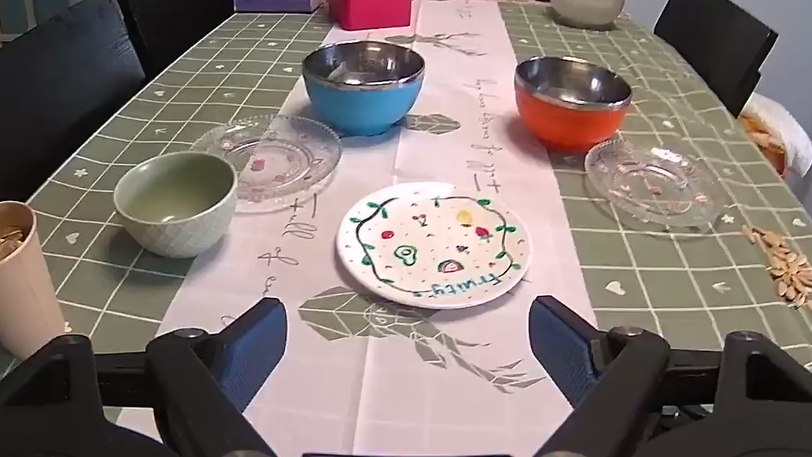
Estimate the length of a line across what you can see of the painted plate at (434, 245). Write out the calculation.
Real size ≈ 14.4 cm
Edge pixels: (339, 230), (528, 260)
Size in pixels = √((528 - 339)² + (260 - 230)²) = 191 px
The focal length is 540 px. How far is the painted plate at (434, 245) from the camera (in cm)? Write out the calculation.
Depth = focal length × real size / size in pixels = 540 × 14.4 / 191 = 40.7 cm
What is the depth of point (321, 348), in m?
0.328
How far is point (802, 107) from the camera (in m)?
1.237
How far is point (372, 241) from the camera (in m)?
0.413
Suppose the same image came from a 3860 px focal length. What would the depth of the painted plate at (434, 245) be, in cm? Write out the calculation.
Depth = focal length × real size / size in pixels = 3860 × 14.4 / 191 = 291.0 cm
